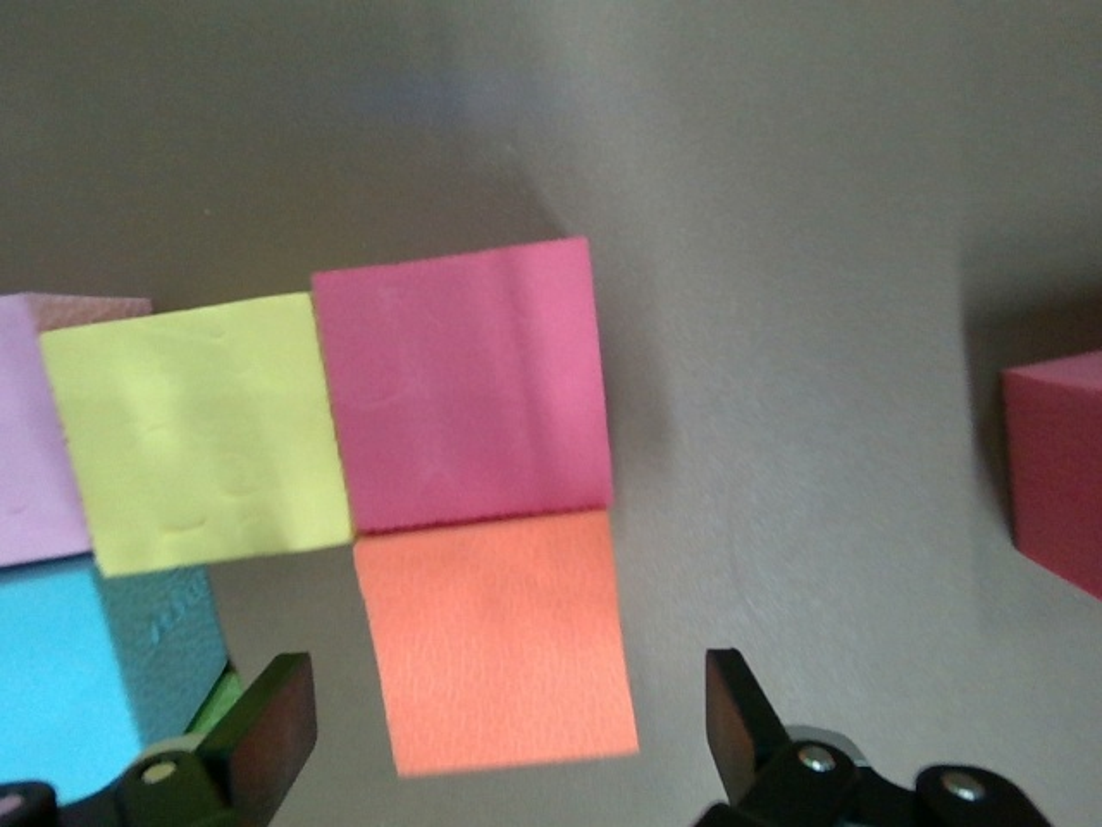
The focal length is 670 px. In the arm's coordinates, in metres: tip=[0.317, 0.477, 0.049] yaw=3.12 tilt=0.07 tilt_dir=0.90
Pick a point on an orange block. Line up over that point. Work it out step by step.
Orange block: pixel (501, 640)
Spot straight below the gripper: (510, 658)
Gap right in the picture ≈ -0.001 m
Gap up in the picture ≈ 0.009 m
Picture right, in the arm's axes = (cos(yaw), sin(yaw)) = (cos(3.12), sin(3.12)) = (-1.000, 0.022)
Picture up, in the arm's axes = (-sin(yaw), cos(yaw)) = (-0.022, -1.000)
Move = gap right × picture right + gap up × picture up = -0.001 × (-1.000, 0.022) + 0.009 × (-0.022, -1.000) = (0.001, -0.009) m
Target = tip + move = (0.317, 0.477) + (0.001, -0.009) = (0.318, 0.468) m
Distance to move = √(0.001² + (-0.009)²) = 0.009 m
Lined up already (within 0.02 m)? 0.009 < 0.02, so yes
